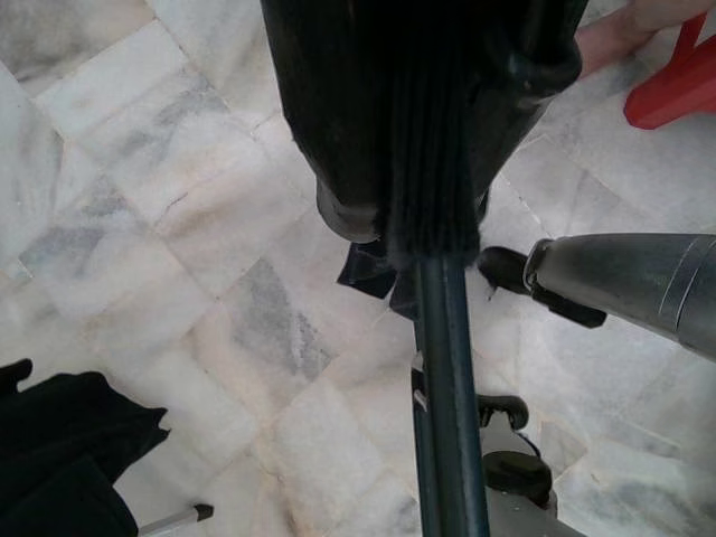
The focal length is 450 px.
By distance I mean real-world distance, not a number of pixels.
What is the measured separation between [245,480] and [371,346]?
373mm

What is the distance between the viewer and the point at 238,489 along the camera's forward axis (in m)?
0.890

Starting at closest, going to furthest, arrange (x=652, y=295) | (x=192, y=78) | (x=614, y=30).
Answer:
1. (x=652, y=295)
2. (x=614, y=30)
3. (x=192, y=78)

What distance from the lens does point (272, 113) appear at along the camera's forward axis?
0.852 m

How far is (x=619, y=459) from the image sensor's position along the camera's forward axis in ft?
2.615

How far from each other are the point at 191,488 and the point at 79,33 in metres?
0.936

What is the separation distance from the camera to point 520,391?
0.807 meters

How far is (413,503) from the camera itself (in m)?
0.852

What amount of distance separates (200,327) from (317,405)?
0.276 meters

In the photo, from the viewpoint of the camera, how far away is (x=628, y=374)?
31.12 inches

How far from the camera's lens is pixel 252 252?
0.865 m

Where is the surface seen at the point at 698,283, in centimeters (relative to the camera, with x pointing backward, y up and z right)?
(-29.6, -0.5, 22.7)

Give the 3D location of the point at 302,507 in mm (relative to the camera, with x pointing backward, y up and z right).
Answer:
(-878, -457, -111)

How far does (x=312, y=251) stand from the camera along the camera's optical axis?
0.858m

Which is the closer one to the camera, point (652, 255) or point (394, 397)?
point (652, 255)

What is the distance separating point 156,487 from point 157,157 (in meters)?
0.665

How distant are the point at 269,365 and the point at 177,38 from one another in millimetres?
658

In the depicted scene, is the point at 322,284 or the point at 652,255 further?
the point at 322,284

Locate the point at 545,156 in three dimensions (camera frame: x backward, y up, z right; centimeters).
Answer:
(-79.9, 21.4, 33.4)

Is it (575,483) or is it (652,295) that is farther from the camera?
(575,483)

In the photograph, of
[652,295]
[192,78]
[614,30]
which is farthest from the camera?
[192,78]

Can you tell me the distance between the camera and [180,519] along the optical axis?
2.771ft

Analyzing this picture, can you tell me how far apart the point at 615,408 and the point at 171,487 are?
86.8 centimetres
